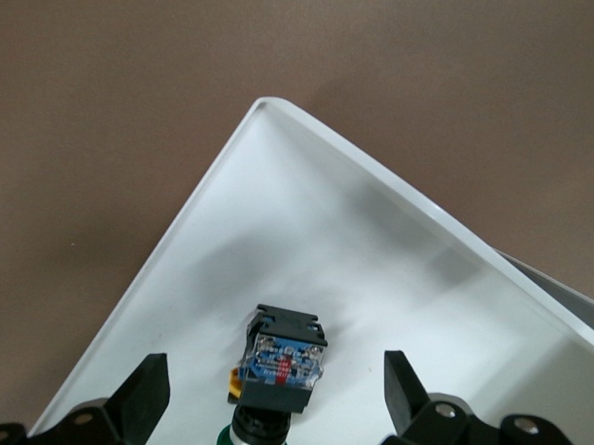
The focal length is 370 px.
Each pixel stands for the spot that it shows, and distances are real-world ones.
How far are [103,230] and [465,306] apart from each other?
234 millimetres

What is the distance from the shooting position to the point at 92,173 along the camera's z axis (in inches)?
9.49

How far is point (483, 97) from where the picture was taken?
254 millimetres

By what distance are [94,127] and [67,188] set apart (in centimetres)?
4.5

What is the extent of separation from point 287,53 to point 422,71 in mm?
92

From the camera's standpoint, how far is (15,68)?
0.722 ft

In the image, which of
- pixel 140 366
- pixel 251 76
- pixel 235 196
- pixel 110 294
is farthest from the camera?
pixel 110 294

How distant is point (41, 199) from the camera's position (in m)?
0.242

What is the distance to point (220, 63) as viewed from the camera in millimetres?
231

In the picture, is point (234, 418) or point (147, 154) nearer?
point (234, 418)

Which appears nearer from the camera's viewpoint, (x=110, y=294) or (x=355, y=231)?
(x=355, y=231)

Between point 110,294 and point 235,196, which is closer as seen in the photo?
point 235,196

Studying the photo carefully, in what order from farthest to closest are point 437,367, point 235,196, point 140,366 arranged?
point 437,367 → point 235,196 → point 140,366

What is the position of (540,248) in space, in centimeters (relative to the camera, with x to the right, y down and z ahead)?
(19.7, 2.1, 29.2)

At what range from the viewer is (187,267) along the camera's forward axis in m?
0.176

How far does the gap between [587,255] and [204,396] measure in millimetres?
316

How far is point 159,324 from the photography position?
18.4cm

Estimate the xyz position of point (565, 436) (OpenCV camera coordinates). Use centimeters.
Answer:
(6.8, 5.4, 9.1)

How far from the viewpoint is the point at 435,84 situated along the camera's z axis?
0.248 meters

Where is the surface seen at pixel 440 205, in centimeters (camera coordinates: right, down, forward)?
(10.7, -1.3, 27.3)

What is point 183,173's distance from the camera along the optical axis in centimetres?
24.7

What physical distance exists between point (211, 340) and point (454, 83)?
226mm

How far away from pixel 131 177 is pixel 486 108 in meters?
0.249
